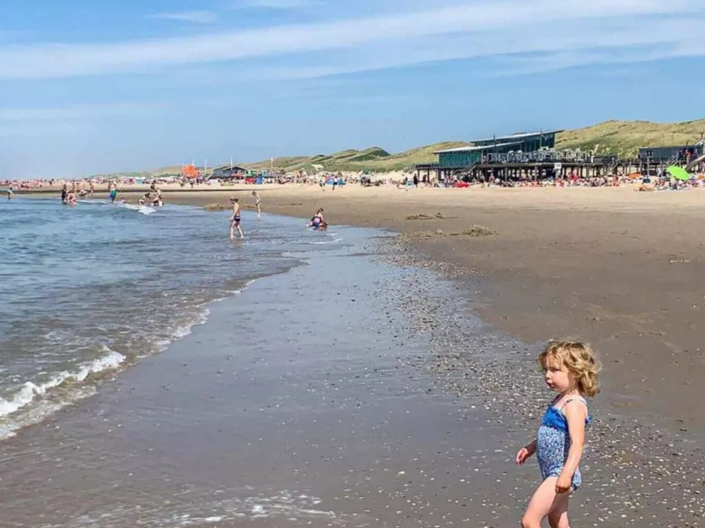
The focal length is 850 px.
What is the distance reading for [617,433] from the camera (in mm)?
6270

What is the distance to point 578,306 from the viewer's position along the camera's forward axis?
464 inches

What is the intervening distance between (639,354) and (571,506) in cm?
423

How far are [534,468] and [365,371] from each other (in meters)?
3.15

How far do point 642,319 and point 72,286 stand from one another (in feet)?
36.8

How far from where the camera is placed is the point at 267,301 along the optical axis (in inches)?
556

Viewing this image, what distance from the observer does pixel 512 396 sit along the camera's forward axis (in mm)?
7471

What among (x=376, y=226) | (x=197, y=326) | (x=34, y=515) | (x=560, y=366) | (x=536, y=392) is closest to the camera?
(x=560, y=366)

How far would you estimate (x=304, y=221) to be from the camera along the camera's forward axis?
1665 inches

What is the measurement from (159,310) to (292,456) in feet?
26.0

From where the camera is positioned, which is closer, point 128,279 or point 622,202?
point 128,279

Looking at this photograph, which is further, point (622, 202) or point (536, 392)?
point (622, 202)

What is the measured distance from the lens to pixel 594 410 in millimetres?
6883

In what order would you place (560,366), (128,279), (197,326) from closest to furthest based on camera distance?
1. (560,366)
2. (197,326)
3. (128,279)

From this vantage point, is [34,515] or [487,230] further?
[487,230]

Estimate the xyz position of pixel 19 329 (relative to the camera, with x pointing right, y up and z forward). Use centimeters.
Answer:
(-457, -90, 1181)

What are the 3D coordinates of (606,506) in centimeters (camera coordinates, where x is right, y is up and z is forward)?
(149, -143, 490)

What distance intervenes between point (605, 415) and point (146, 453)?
358cm

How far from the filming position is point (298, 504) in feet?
16.9

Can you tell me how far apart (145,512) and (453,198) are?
5215 centimetres

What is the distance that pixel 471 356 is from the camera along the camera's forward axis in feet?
29.8

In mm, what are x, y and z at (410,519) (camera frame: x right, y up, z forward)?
(330, -1464, 4812)

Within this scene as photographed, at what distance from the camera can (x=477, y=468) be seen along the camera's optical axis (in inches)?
222
